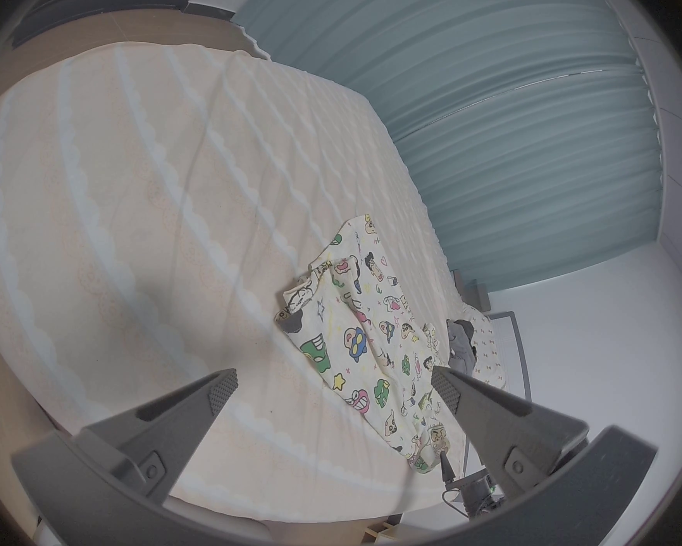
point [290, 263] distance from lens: 0.233 metres
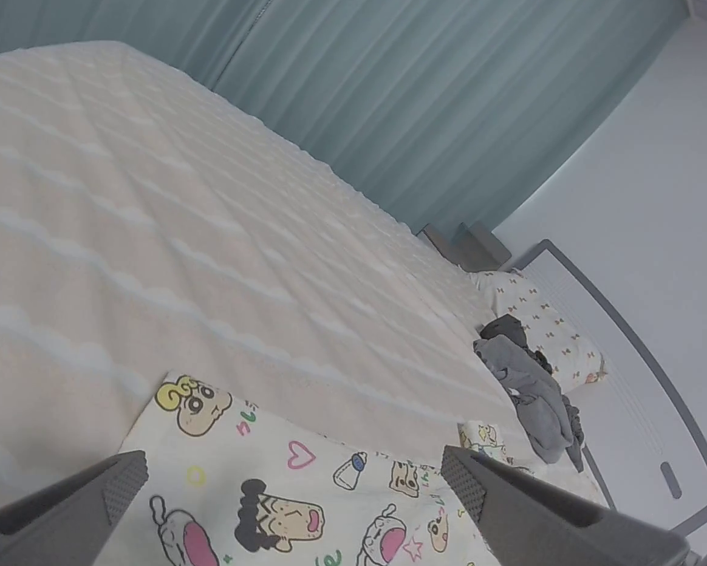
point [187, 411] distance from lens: 0.157 metres
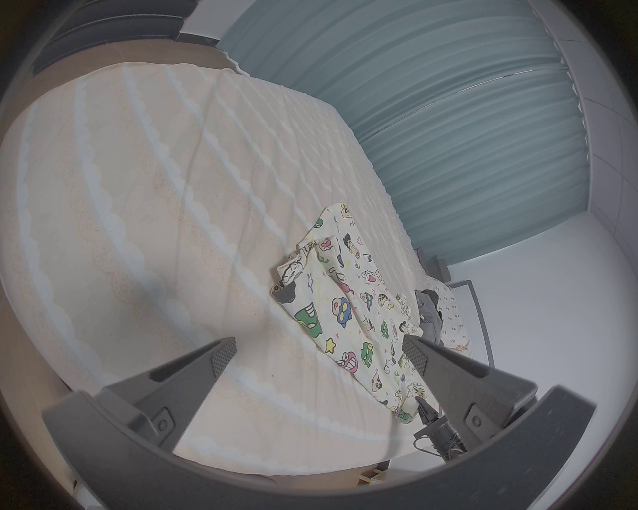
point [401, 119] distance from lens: 1.019 metres
